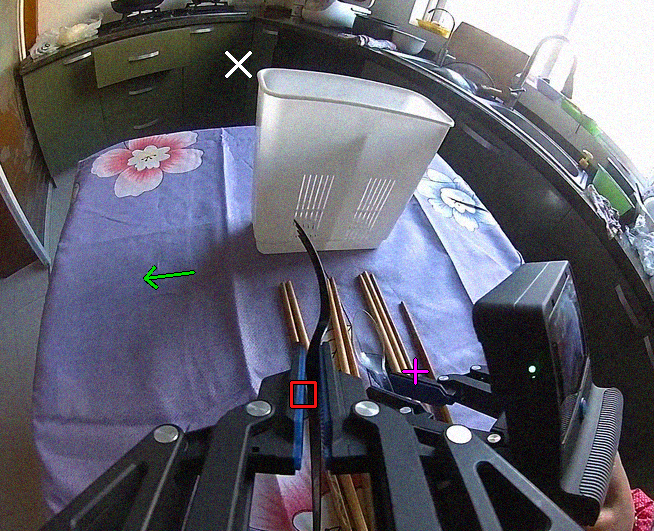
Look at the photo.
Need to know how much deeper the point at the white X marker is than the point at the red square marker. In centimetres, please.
126.3

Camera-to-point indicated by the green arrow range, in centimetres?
22.8

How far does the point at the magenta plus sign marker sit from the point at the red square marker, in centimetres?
18.1

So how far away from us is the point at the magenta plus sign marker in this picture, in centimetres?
23.6

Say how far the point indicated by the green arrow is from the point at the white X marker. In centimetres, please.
165.5

